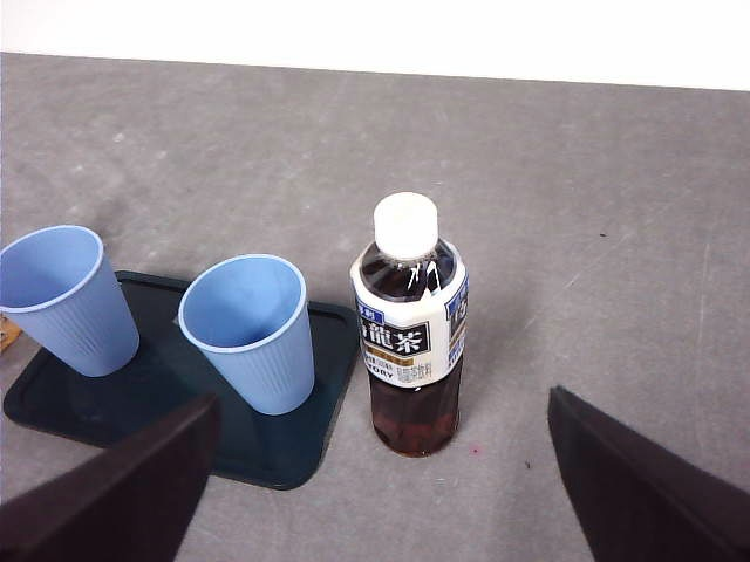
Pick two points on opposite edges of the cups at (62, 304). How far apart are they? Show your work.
Real size ≈ 12.0 cm
Opposite edges: (32, 232), (92, 376)
Size in the image = √((92 − 32)² + (376 − 232)²) = 156 px
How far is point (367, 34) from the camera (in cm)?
70.2
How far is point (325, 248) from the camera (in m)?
0.520
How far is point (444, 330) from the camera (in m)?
0.276
